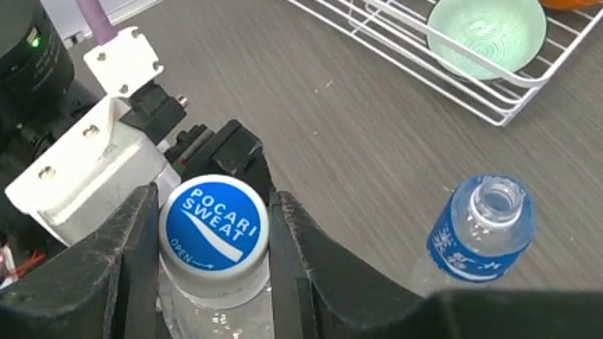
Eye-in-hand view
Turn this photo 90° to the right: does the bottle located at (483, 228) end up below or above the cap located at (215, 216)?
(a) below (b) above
a

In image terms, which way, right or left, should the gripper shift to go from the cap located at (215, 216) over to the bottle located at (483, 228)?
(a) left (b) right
b

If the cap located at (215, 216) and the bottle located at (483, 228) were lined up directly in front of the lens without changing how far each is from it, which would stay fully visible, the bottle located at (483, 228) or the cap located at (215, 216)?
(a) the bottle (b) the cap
b

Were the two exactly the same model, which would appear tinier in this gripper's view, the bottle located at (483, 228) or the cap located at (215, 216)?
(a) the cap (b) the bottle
b

